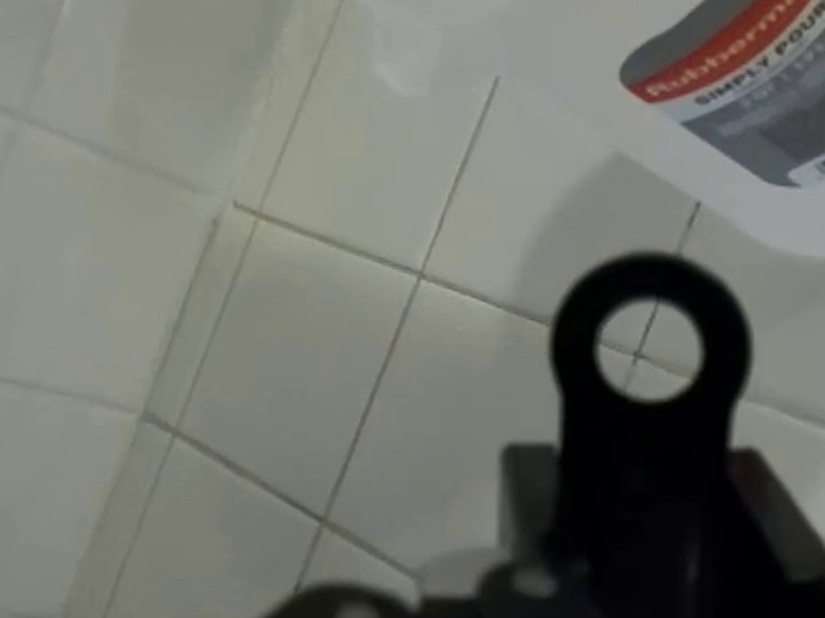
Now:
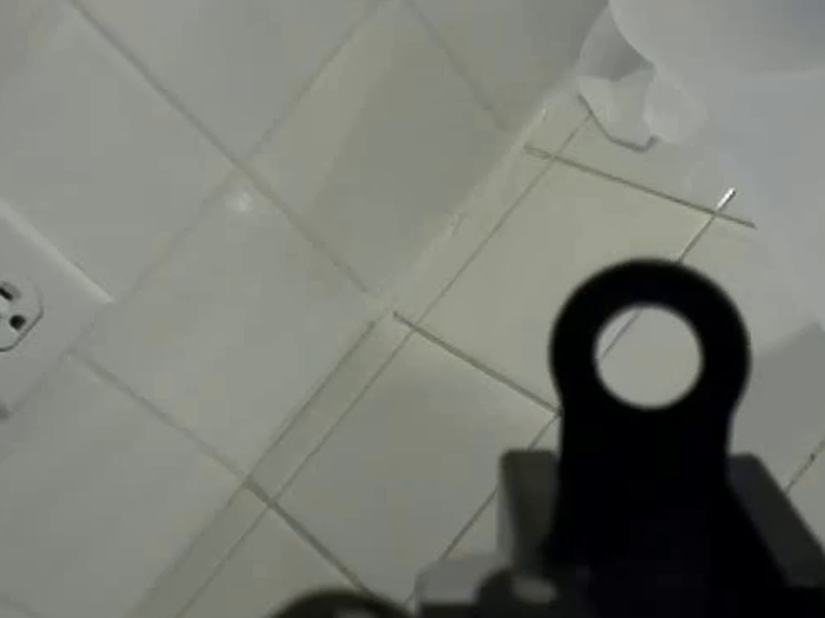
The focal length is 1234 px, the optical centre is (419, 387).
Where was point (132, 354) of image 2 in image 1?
out of view
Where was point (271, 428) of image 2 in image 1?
[151, 356]
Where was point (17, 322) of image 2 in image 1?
out of view
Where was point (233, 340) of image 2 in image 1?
[79, 289]
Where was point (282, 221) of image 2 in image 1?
[84, 155]
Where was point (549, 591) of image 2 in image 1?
on the gripper
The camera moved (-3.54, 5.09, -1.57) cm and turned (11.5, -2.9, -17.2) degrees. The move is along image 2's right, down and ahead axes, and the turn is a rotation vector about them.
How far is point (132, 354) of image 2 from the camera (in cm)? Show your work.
Match in image 1: out of view, so can't triangulate
Estimated depth ≈ 56.6 cm
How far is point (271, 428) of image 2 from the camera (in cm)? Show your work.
Match in image 1: (151, 356)
Lens distortion: small
With the camera's turn undone = (151, 356) rotated by (-11.5, 2.9, 17.2) degrees = (197, 532)
Parallax in y = 532 - 428 = 104 px
Pixels from centre = 532 - 387 = 145 px
Depth = (focal length * move down - pixels from centre * move ahead) / parallax = (1234 * 5.09 - 145 * (-1.57)) / 104 = (6281.06 - (-227.65)) / 104 = 6508.71 / 104 = 62.6 cm
